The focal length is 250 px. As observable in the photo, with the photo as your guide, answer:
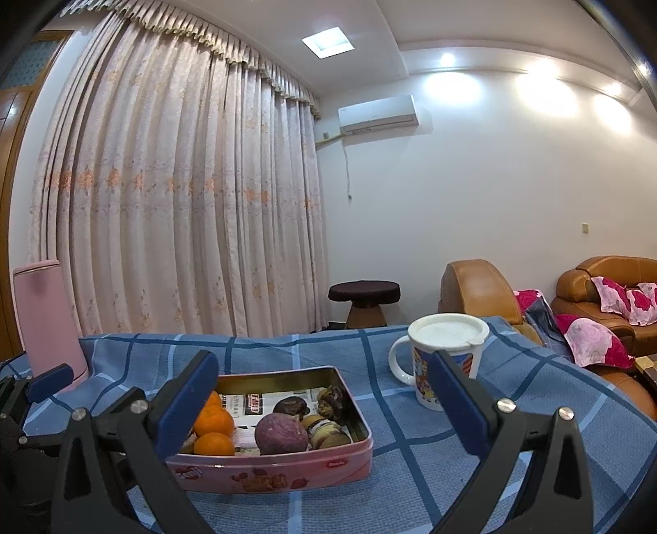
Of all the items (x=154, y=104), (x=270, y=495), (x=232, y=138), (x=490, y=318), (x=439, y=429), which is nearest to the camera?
(x=270, y=495)

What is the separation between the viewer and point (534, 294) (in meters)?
1.345

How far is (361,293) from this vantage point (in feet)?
6.534

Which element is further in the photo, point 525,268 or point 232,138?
point 525,268

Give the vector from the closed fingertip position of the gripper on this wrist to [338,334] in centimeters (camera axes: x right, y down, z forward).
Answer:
(2.7, 4.6, 25.2)

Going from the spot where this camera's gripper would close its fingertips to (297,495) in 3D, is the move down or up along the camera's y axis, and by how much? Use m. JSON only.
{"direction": "down", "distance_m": 0.143}

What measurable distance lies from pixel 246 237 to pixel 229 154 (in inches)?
23.47

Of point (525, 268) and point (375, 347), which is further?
point (525, 268)

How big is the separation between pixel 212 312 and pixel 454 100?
2.897 meters

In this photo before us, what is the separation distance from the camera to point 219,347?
0.366 meters

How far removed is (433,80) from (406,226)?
67.71 inches

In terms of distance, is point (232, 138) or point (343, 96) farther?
point (343, 96)

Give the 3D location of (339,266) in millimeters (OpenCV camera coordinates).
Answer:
(203, -160, 2717)

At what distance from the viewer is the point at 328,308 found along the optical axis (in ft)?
8.907

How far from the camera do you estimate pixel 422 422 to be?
9.29 inches

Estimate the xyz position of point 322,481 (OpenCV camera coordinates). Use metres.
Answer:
(0.002, 0.167, 0.161)

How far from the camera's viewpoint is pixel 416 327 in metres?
0.290

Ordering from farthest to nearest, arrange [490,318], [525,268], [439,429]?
[525,268] → [490,318] → [439,429]

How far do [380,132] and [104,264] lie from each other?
8.544 ft

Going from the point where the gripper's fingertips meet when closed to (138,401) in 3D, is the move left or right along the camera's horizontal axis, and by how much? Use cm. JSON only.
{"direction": "left", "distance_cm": 6.4}

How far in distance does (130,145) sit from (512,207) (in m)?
2.939

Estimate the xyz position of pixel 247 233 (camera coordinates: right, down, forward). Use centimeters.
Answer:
(-51.2, -33.0, 168.9)

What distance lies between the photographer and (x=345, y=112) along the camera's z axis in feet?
7.285

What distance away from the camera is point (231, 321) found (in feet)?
5.100

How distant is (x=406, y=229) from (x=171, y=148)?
2.110 m

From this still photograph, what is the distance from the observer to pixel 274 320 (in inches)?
78.12

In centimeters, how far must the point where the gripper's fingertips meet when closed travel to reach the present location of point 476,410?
8.3
